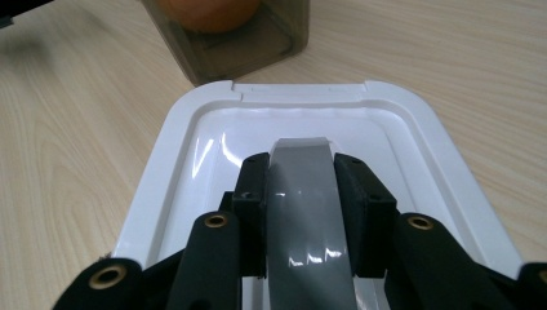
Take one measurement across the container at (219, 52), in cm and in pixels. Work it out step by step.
Actual size ≈ 12.7 cm
Edges: (165, 42), (306, 42)
Apparent size = 306 - 165 = 141 px
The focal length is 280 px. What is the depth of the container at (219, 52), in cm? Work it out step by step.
Distance from the camera = focal length * actual size / apparent size = 280 * 12.7 / 141 = 25.2 cm
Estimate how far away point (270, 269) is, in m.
0.073
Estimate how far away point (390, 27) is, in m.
0.281
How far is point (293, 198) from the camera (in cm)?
8.1
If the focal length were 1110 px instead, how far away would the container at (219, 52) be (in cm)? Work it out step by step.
Distance from the camera = focal length * actual size / apparent size = 1110 * 12.7 / 141 = 100.0 cm
